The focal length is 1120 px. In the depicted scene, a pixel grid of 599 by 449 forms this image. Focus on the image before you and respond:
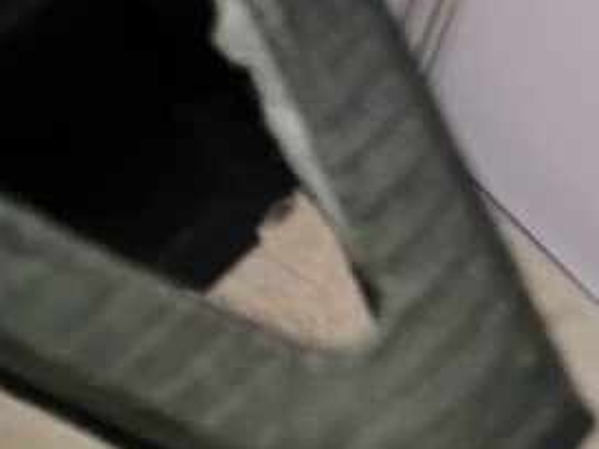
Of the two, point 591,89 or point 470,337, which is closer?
point 470,337

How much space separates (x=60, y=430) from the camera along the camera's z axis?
1.587 ft

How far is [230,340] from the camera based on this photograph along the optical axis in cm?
7.4

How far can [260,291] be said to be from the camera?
0.62 metres

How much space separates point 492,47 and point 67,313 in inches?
31.30

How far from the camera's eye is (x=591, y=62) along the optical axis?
2.478 feet

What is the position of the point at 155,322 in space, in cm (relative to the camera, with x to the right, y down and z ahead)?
(-0.9, 0.6, 7.4)

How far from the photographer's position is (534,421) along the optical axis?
0.236ft

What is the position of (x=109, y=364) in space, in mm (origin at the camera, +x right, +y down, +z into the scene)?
(-12, 9, 73)

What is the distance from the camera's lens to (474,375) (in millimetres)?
73

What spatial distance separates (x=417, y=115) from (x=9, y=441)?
0.42 meters

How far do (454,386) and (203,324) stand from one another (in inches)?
0.67

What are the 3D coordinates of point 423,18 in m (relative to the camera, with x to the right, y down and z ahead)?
(0.098, -0.164, 0.879)

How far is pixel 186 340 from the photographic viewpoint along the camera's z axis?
0.07 m

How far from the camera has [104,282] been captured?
0.07m

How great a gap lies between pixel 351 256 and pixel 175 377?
0.56 inches

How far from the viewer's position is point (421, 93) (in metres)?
0.08

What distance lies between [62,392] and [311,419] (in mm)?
17

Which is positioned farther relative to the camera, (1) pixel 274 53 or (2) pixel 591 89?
(2) pixel 591 89
